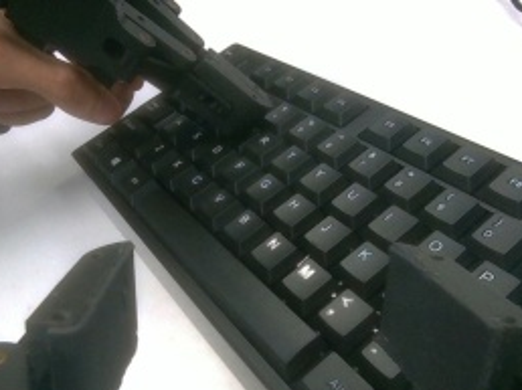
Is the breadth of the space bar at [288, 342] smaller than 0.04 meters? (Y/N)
Y
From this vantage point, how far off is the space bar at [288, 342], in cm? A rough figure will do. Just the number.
14
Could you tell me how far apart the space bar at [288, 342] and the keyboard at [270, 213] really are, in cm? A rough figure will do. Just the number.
6
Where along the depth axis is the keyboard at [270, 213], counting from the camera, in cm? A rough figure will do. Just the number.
19
